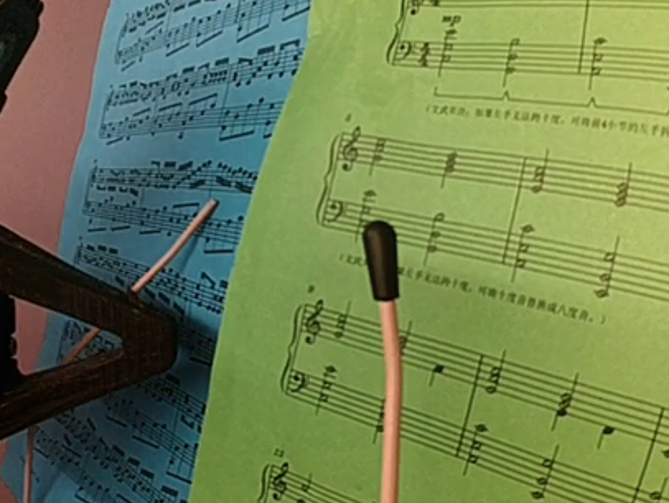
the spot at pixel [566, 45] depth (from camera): 10.6 cm
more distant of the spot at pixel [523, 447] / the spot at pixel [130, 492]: the spot at pixel [130, 492]
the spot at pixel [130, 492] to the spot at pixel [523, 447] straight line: 16.0 cm
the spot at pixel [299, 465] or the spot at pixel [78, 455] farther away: the spot at pixel [78, 455]
